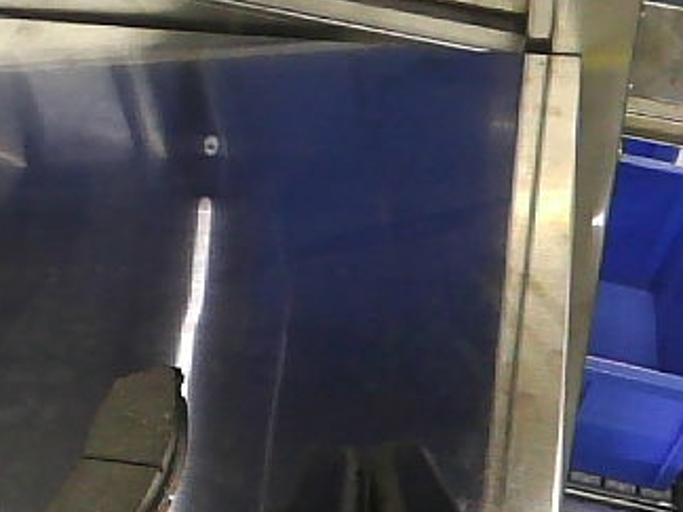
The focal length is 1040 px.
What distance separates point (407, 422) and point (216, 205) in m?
0.174

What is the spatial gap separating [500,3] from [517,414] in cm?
33.7

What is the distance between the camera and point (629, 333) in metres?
1.261

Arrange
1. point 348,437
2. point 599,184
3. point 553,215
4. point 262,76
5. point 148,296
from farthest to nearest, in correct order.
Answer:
point 599,184 → point 262,76 → point 553,215 → point 148,296 → point 348,437

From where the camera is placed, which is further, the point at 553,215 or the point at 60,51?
the point at 60,51

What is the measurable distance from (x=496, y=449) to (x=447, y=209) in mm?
155

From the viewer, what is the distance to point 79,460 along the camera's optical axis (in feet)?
1.283

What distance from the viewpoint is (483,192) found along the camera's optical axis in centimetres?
53.3

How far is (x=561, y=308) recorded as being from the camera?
1.525 feet

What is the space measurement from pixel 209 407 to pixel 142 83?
0.869 feet

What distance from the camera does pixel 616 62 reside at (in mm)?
624

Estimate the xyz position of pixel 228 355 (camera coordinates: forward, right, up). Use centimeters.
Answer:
(44.9, -4.9, -4.3)

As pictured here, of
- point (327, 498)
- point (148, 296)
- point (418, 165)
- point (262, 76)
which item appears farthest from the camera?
point (262, 76)

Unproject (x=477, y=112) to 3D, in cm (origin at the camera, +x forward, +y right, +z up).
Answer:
(58.8, 7.7, 8.2)

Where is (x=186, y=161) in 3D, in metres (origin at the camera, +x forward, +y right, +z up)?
(0.563, -0.084, 0.051)

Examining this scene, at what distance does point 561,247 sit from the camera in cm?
49.7

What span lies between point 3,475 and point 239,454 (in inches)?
3.54

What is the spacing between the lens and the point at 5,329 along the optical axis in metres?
0.464

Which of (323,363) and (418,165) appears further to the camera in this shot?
(418,165)

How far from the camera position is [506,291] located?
0.474 metres

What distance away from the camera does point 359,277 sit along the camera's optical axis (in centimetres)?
48.7

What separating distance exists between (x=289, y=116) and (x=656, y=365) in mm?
770
